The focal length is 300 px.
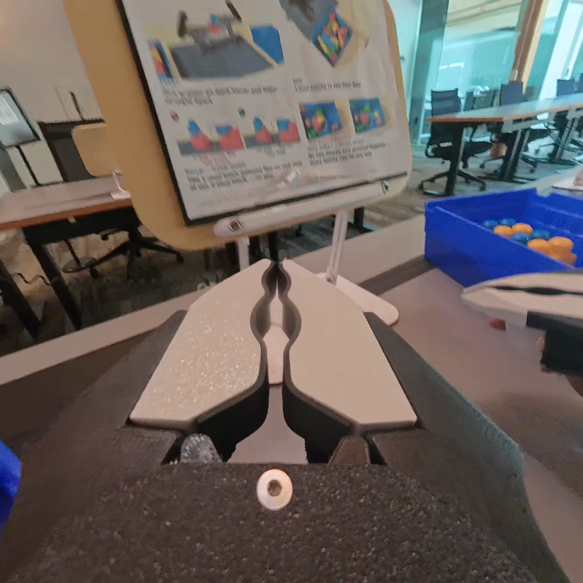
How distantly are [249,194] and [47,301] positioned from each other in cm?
223.0

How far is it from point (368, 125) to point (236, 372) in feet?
1.178

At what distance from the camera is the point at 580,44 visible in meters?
4.883

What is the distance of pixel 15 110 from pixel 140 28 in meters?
2.450

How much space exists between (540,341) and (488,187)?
157.33 inches

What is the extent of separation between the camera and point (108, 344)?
397mm

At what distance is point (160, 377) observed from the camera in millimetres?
72

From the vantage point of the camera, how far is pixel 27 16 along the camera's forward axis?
14.324 ft

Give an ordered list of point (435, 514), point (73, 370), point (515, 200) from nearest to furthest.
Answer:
1. point (435, 514)
2. point (73, 370)
3. point (515, 200)

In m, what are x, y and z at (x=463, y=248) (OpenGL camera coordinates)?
(0.251, 0.064, -0.446)

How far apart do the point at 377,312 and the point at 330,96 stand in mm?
273

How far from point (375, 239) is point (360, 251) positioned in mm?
68

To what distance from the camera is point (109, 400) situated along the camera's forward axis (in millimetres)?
65

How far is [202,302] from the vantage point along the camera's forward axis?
0.097m

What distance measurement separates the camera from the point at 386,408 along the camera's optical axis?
68mm

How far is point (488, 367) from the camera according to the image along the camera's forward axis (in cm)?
33.3

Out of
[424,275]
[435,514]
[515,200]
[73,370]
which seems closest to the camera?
[435,514]

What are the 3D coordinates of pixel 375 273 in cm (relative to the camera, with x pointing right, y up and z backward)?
(14.5, 3.2, -52.4)

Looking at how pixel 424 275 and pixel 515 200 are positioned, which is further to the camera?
pixel 515 200

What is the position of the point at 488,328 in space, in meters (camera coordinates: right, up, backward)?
(0.247, -0.047, -0.387)

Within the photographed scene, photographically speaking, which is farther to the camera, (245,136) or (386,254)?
(386,254)

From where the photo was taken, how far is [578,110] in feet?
11.004

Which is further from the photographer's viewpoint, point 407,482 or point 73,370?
point 73,370
